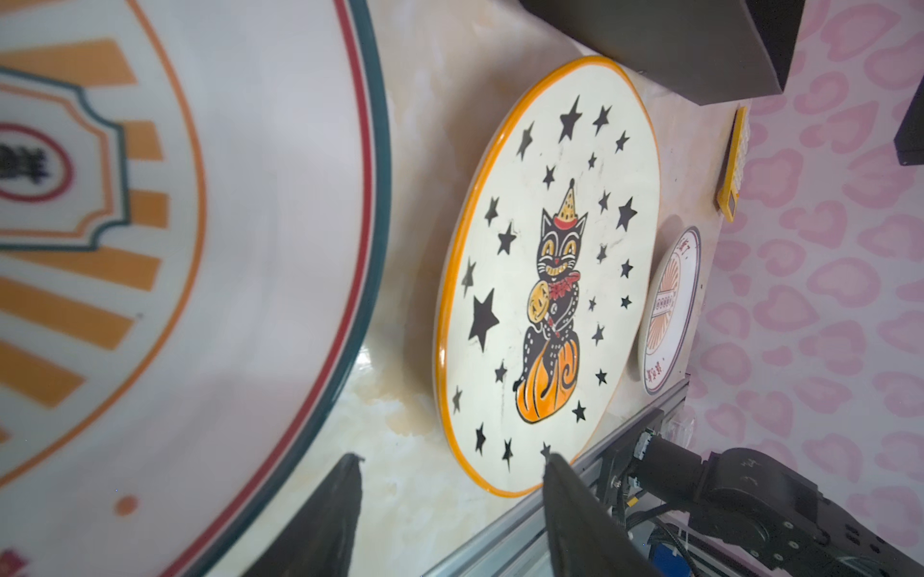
Measured against the claw, the sunburst plate at column 200, row 250 lies left.
Along where the gripper points, the separation between its tips and the star-and-cat plate at column 545, row 274 is 0.105 metres.
The star-and-cat plate at column 545, row 274 is positioned to the gripper's right.
The approach-axis offset between the TCP and the sunburst plate at column 200, row 250 is 0.013 metres.
